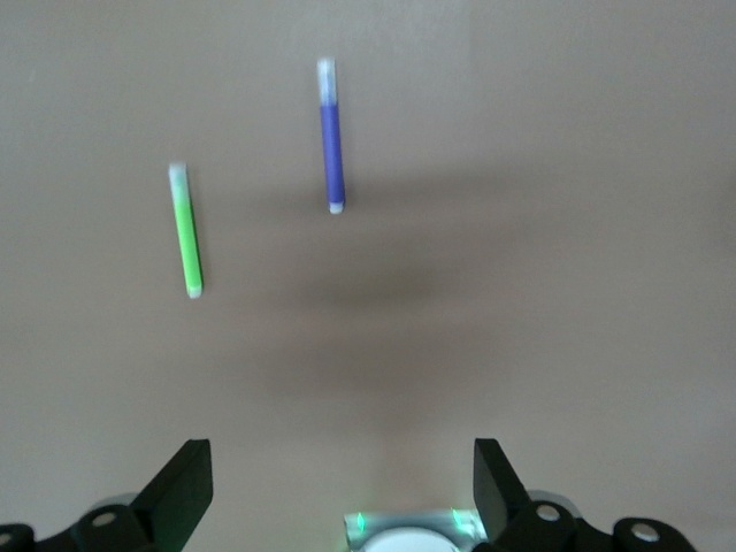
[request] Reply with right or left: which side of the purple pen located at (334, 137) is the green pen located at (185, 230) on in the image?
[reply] left
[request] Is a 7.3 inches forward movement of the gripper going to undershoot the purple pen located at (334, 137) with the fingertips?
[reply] yes
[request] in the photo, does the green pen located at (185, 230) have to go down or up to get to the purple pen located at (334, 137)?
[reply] up
